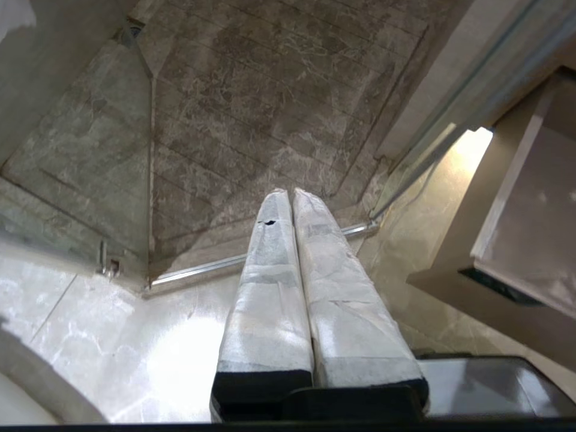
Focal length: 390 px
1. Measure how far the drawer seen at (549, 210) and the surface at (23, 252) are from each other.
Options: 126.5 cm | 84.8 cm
84.8 cm
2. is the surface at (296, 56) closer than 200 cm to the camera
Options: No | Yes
Yes
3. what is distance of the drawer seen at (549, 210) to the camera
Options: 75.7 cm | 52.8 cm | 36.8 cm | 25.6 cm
75.7 cm
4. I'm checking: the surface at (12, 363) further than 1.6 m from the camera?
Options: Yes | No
No
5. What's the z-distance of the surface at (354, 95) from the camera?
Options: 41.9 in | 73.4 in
41.9 in
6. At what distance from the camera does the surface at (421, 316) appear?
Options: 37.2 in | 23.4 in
37.2 in
